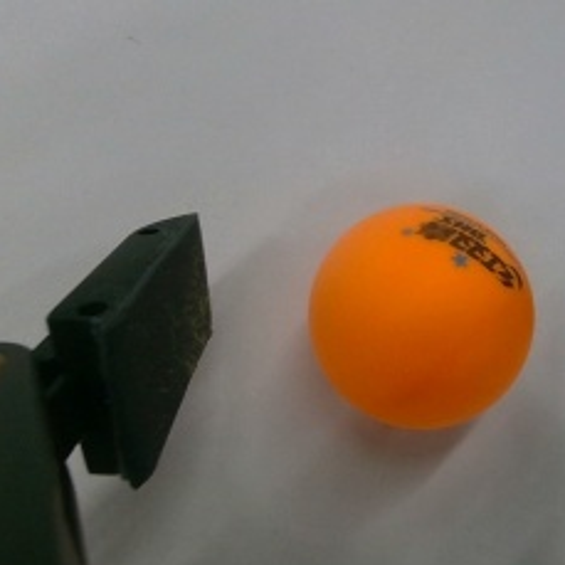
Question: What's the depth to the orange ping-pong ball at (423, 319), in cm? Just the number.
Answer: 8.1

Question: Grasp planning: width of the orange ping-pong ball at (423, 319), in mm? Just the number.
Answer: 37

